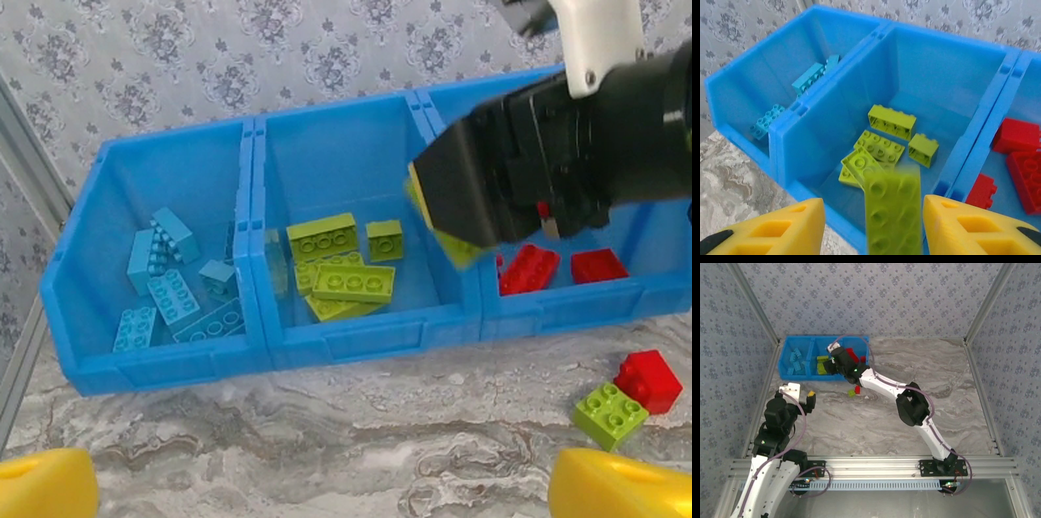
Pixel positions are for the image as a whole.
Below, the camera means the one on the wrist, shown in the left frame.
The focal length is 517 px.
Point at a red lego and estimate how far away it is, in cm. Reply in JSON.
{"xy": [649, 379], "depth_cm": 33.0}
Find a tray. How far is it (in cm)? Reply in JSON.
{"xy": [373, 330], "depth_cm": 36.4}
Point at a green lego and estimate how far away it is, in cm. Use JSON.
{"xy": [609, 415], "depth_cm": 33.0}
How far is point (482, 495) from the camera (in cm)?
32.6
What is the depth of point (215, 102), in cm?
59.5
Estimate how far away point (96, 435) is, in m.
0.399
